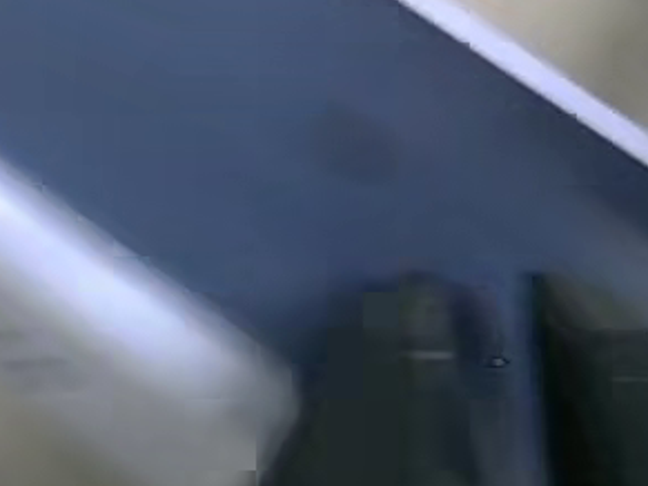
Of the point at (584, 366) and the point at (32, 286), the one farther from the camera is the point at (32, 286).
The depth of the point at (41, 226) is 3.9 inches.
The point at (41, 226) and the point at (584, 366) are 2.4 inches apart.
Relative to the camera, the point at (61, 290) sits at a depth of 3.8 inches.
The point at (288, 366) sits 3.7 inches from the camera.
